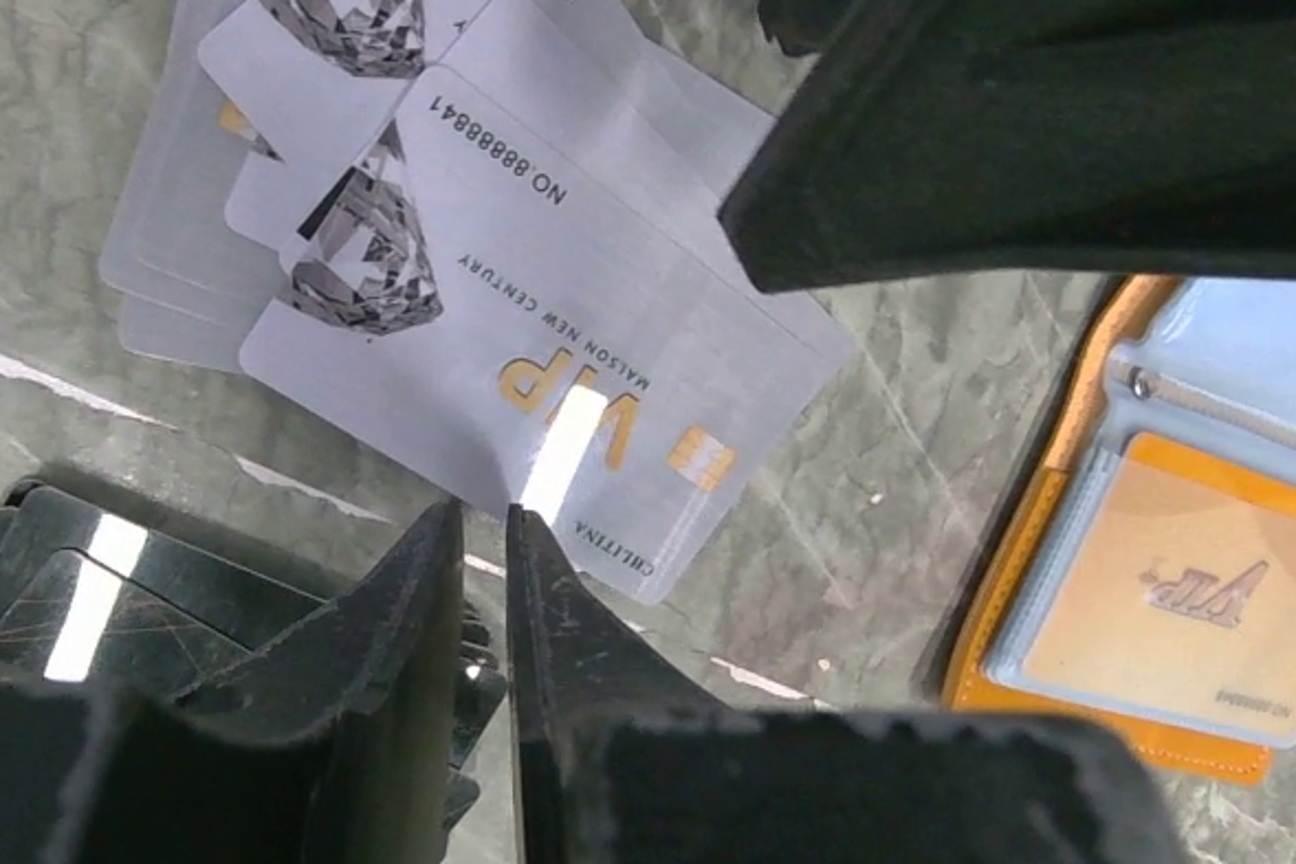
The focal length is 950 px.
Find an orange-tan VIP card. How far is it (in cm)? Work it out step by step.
Location: (1228, 568)
Edge pixels: (1167, 720), (1259, 473)
Apparent span = sqrt((1259 - 1167)**2 + (720 - 473)**2) = 264 px
Actual span ~ 5.7 cm
Distance from the camera = focal length * actual span / apparent span = 950 * 5.7 / 264 = 20.5 cm
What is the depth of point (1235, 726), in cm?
21.1
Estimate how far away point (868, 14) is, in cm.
8.4
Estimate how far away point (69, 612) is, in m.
0.146
